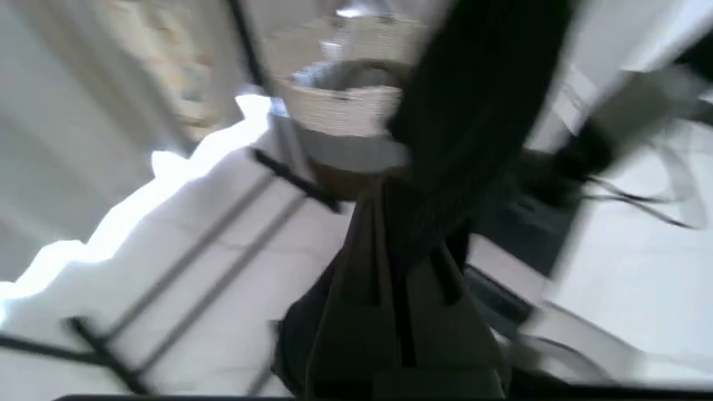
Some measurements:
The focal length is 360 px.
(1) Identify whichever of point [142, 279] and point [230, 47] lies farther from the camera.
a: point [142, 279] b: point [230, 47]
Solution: b
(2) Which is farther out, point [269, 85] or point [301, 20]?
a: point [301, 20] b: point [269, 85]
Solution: a
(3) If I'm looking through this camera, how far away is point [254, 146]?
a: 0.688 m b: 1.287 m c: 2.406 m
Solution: b
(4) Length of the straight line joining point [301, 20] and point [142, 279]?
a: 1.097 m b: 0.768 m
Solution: a
